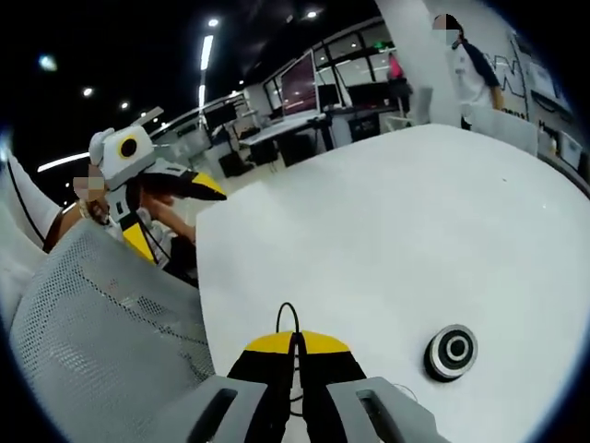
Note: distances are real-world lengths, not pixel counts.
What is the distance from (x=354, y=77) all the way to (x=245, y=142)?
3.80 m

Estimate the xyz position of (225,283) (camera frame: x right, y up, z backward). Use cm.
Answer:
(-9.2, -6.2, -23.1)

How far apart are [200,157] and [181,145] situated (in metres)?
0.75

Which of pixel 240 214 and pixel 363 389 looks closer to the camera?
pixel 363 389

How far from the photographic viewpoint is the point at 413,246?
19.5cm

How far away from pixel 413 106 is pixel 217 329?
8.340ft

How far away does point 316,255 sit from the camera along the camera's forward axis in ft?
0.76

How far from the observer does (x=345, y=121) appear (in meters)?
1.76

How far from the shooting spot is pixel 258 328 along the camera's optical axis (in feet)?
0.56

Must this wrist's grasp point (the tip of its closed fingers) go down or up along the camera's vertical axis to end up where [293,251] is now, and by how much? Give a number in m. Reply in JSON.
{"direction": "up", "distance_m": 0.041}

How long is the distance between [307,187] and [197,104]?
595.2 centimetres

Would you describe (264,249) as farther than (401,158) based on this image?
No

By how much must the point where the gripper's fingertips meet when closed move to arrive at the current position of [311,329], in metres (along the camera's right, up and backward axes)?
(0.008, -0.022, -0.032)

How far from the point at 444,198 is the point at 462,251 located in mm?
119

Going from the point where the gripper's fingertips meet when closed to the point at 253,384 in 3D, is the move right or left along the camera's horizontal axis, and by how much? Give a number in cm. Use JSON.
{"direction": "left", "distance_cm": 1.9}

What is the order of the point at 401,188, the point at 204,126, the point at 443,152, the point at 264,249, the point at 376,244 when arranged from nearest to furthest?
1. the point at 376,244
2. the point at 264,249
3. the point at 401,188
4. the point at 443,152
5. the point at 204,126

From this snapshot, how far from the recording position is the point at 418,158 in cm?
38.4

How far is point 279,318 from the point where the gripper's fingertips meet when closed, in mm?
56

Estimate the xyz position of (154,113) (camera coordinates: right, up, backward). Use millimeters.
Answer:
(-3645, 3106, -3214)

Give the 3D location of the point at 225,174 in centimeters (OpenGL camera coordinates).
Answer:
(-149.4, 124.5, -371.7)

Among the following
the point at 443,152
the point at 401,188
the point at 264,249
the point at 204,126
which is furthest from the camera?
the point at 204,126

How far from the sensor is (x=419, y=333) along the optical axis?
0.12 m

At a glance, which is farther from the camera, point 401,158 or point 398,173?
point 401,158

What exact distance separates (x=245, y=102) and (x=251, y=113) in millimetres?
1390

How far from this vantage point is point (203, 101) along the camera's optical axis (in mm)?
4058

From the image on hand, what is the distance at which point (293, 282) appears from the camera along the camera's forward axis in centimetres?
20.7

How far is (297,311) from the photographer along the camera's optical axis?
0.579 feet
